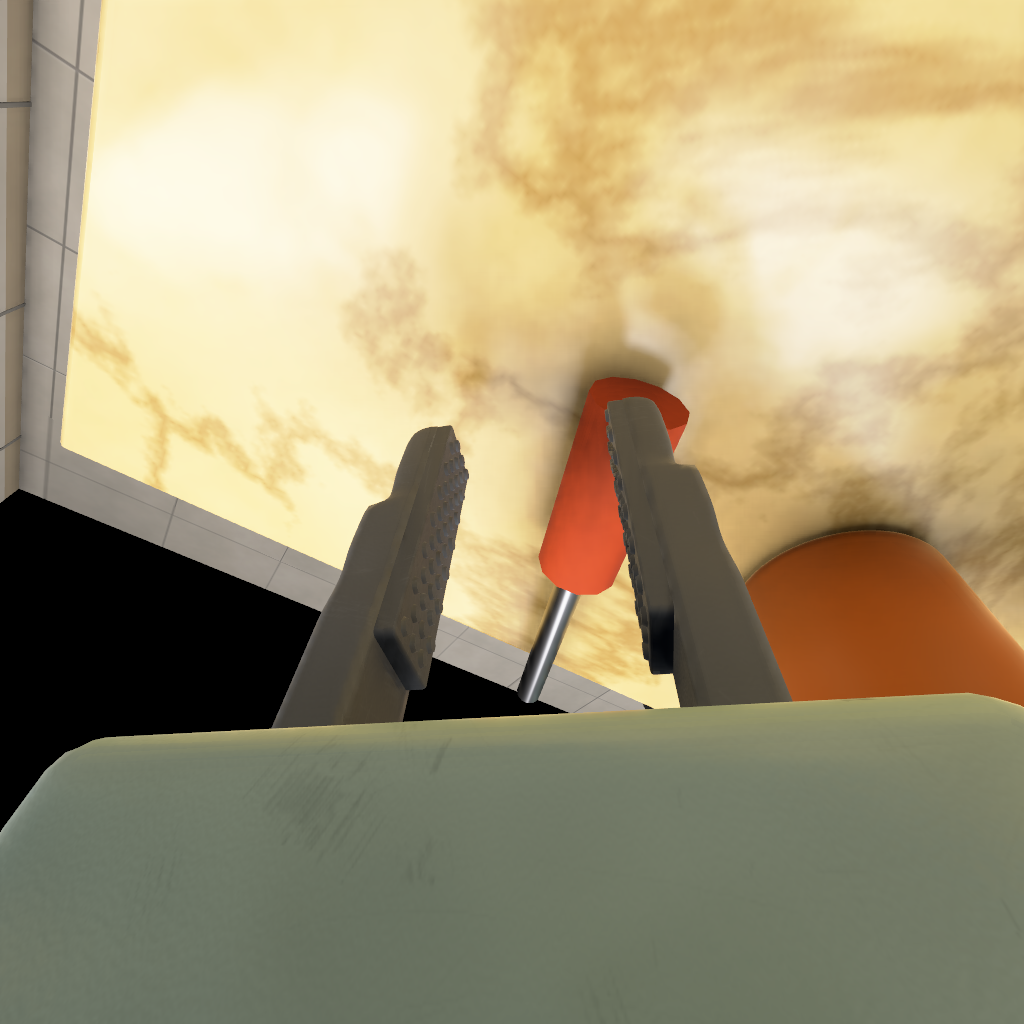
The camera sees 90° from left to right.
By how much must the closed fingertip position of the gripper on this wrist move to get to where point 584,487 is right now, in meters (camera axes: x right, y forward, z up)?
(0.013, 0.001, -0.019)

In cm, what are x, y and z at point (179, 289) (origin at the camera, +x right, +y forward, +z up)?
(-8.4, 12.7, 5.6)

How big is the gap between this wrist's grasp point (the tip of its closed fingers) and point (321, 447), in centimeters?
6.9

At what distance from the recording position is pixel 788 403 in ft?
0.458

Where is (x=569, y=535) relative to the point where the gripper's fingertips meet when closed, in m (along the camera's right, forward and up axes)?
(0.011, 0.012, -0.033)

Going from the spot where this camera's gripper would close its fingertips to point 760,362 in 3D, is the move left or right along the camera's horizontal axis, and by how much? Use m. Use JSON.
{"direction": "right", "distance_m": 0.059}

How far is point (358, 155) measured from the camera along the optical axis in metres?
0.108

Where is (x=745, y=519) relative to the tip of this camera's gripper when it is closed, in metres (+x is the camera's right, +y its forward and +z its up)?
(0.071, 0.035, -0.028)

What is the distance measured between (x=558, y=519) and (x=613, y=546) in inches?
0.68

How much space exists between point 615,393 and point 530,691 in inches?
5.18

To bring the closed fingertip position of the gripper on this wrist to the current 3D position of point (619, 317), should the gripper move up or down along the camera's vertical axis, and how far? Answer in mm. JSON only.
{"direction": "up", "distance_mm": 23}

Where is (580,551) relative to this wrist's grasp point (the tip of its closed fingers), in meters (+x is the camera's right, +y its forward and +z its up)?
(0.014, 0.013, -0.037)

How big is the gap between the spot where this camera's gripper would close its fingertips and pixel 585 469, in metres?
0.020

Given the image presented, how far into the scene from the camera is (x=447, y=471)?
108 millimetres

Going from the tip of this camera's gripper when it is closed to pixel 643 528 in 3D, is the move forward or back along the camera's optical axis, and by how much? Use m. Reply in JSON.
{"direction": "back", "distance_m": 0.052}

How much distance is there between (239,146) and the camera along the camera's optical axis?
0.353 feet

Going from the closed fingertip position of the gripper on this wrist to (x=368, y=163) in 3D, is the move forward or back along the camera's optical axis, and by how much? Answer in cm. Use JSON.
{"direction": "back", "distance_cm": 2.4}

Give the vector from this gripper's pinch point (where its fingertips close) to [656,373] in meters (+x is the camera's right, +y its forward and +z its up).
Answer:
(0.033, 0.004, 0.011)

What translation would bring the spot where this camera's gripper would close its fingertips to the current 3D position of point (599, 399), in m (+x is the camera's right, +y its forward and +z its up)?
(0.016, -0.008, 0.002)

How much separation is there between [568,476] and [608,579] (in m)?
0.037
